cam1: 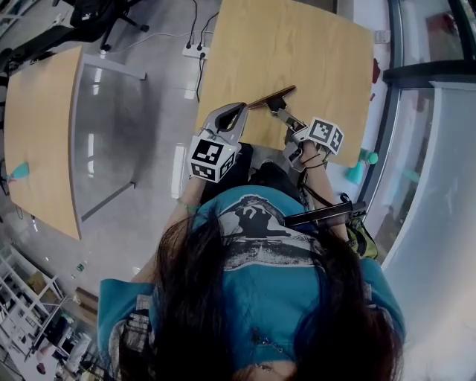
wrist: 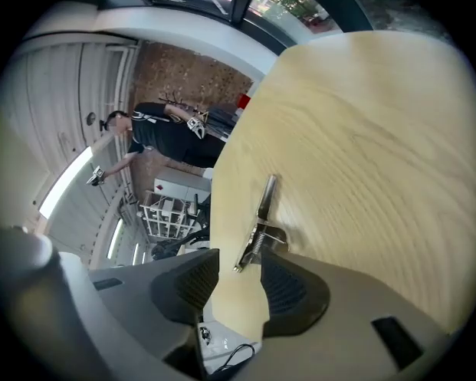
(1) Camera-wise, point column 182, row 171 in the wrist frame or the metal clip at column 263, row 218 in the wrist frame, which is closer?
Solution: the metal clip at column 263, row 218 in the wrist frame
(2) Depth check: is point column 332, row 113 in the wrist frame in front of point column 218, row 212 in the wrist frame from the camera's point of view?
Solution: yes
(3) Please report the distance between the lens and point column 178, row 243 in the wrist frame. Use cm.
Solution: ~109 cm
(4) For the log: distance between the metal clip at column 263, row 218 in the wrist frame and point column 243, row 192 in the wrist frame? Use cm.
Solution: ~10 cm
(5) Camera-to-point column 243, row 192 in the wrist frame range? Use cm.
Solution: ~26 cm
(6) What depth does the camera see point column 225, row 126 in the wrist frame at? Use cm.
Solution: ~208 cm
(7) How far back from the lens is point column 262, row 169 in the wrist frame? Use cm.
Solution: ~21 cm
